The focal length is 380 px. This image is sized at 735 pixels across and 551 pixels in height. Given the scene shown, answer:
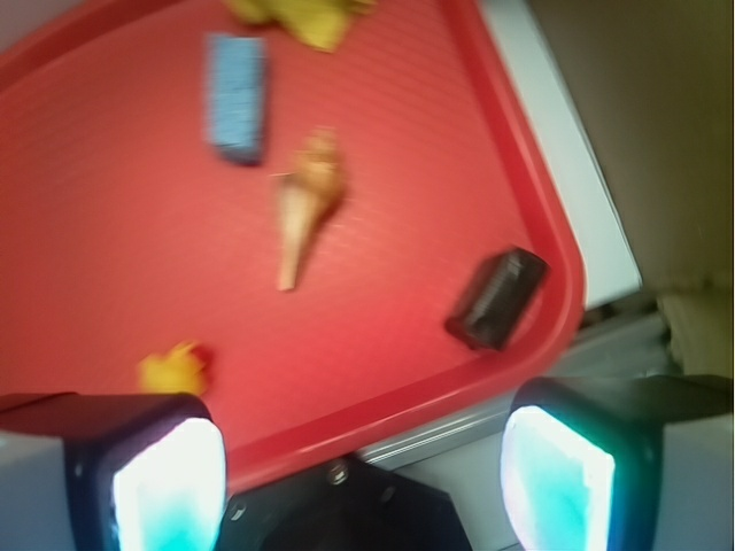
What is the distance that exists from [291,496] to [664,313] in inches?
9.49

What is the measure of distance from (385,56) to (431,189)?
0.093 meters

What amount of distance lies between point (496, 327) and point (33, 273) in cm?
28.8

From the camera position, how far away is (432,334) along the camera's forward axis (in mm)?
232

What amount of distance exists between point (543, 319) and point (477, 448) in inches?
3.36

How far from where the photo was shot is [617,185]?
0.222m

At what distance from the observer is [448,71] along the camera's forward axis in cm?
23.9

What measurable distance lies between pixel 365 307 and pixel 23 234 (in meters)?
0.235

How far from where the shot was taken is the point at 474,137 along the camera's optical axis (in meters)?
0.237

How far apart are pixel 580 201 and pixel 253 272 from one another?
0.210 metres

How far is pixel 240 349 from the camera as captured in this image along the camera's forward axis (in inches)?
9.19

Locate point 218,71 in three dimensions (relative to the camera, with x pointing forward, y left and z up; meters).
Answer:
(0.224, 0.079, 0.127)

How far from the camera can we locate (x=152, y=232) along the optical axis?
0.781 ft

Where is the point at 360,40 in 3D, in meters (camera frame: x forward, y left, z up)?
(0.241, -0.007, 0.157)

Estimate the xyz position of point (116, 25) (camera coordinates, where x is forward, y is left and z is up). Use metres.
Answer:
(0.245, 0.163, 0.179)

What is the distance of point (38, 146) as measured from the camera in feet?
0.793

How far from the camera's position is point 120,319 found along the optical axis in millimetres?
235

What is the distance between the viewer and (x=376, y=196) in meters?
0.235
